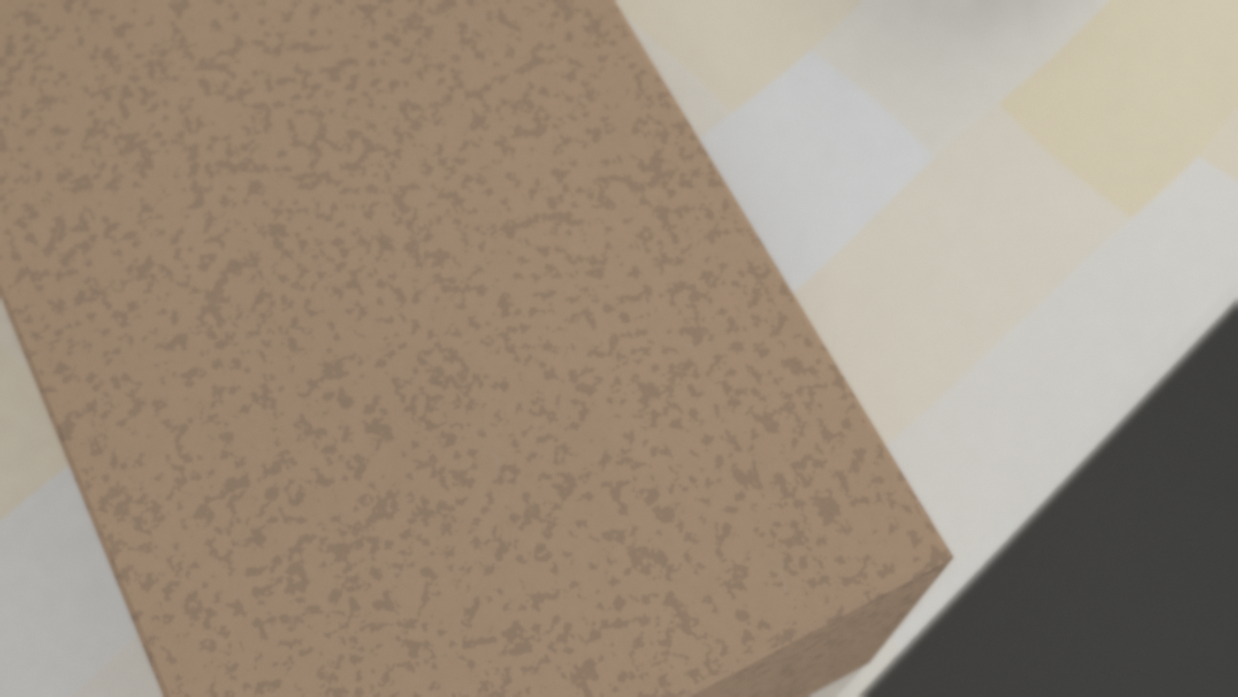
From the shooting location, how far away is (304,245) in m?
0.19

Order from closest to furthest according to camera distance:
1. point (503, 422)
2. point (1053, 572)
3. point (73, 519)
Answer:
point (503, 422) < point (73, 519) < point (1053, 572)

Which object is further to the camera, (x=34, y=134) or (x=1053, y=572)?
(x=1053, y=572)

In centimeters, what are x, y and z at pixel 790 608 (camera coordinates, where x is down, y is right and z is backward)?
(2.9, 1.9, -17.6)

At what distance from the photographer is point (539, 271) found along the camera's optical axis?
0.626ft

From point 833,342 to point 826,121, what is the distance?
41 millimetres

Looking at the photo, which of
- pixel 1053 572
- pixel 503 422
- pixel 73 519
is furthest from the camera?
pixel 1053 572

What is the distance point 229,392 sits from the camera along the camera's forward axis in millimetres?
185

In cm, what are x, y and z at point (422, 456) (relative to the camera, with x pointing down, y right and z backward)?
(1.2, -2.2, -18.2)

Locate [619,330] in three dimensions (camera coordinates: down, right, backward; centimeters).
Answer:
(-0.2, 0.0, -18.8)

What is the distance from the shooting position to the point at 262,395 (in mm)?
185

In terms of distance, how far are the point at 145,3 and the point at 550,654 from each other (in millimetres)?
99

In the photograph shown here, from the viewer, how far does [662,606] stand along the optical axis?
176 mm

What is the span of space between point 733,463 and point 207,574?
60mm

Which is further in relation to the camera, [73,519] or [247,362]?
[73,519]

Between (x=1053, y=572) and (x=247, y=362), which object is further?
(x=1053, y=572)

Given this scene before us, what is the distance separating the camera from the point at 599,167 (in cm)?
19.6

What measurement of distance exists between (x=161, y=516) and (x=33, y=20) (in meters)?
0.07

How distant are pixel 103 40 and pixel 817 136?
4.75 inches

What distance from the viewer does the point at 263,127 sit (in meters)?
0.20

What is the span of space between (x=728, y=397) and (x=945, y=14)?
124 millimetres

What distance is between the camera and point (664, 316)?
0.19 metres

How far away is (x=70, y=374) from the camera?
0.18 m
